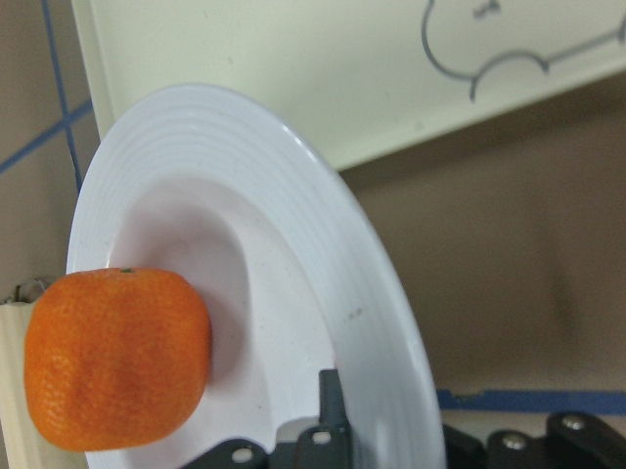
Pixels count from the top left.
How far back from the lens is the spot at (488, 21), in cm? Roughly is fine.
19
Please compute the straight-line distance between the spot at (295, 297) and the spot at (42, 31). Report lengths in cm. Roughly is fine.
41
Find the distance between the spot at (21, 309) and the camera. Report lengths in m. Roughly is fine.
0.46
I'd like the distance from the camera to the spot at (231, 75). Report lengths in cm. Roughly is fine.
27
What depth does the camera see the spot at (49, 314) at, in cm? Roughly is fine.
15
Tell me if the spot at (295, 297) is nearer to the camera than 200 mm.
Yes.
